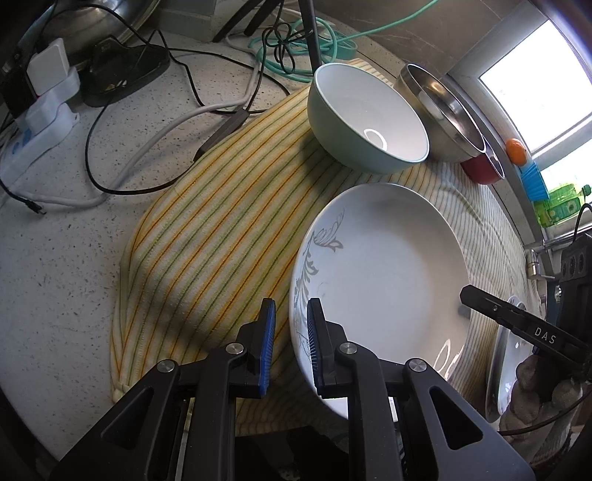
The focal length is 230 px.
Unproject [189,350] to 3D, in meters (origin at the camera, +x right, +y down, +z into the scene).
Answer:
(-0.070, 0.072, 0.132)

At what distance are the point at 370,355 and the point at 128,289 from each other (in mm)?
151

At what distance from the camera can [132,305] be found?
4.99 inches

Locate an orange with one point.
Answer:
(516, 150)

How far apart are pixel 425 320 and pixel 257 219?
163 millimetres

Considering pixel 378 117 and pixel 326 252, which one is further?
pixel 378 117

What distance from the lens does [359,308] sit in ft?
0.50

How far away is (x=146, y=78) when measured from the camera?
176mm

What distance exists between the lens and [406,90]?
0.584 feet

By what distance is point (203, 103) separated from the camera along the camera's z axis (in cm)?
19.8

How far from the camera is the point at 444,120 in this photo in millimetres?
162

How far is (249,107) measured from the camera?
0.660 ft

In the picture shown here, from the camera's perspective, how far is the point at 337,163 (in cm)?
18.7

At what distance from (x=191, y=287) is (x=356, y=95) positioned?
0.21 m

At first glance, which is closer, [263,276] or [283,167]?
[263,276]

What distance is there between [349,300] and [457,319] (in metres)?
0.11

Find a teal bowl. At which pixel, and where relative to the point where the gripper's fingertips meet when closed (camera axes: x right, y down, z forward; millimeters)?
(370, 122), offset (75, -152, 55)

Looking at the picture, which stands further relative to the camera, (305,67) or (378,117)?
(305,67)

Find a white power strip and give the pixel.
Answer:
(44, 111)

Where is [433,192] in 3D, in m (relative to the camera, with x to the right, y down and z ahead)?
(0.163, -0.061, 0.223)
